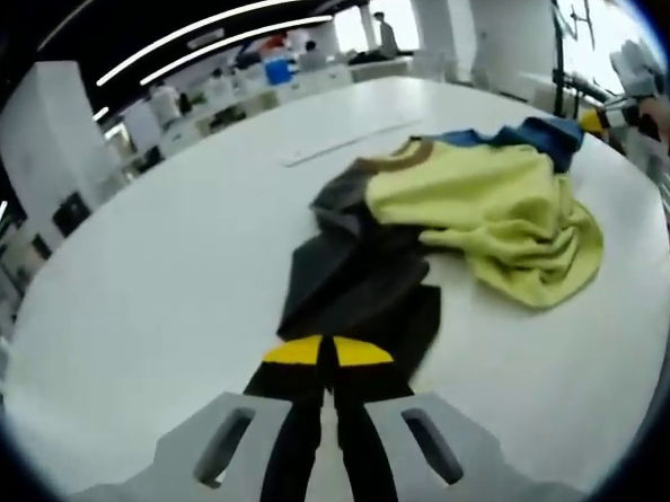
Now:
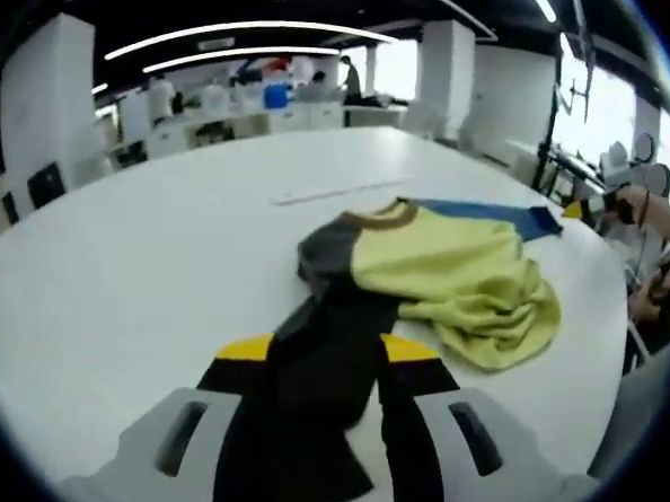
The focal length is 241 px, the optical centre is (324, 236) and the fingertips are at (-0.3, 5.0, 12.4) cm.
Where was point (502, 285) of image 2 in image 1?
[536, 209]
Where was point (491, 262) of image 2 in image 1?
[519, 185]
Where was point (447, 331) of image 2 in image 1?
[482, 264]
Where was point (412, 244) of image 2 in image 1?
[432, 178]
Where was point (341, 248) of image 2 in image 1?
[359, 194]
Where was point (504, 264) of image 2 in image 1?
[535, 185]
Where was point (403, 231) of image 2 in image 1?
[420, 168]
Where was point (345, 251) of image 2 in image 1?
[364, 195]
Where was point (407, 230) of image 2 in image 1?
[425, 166]
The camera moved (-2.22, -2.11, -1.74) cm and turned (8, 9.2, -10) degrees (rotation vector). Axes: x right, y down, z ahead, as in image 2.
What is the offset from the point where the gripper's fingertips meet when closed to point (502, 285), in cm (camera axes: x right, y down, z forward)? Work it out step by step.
In image 1: (536, 209)
Lens distortion: too large to triangulate
Depth by eye ≈ 16.9 cm
Right of the camera ≈ 16.0 cm
Down from the camera ≈ 4.4 cm
From the fingertips = (right, down, depth) − fingertips = (16.0, 4.4, 16.9) − (-0.3, 5.0, 12.4) = (16.3, -0.6, 4.5) cm
Between the fingers? no
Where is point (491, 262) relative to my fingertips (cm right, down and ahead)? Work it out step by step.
In image 1: (519, 185)
Lens distortion: too large to triangulate
Depth by eye ≈ 19.7 cm
Right of the camera ≈ 16.7 cm
Down from the camera ≈ 2.5 cm
From the fingertips = (right, down, depth) − fingertips = (16.7, 2.5, 19.7) − (-0.3, 5.0, 12.4) = (17.0, -2.5, 7.3) cm
Between the fingers? no
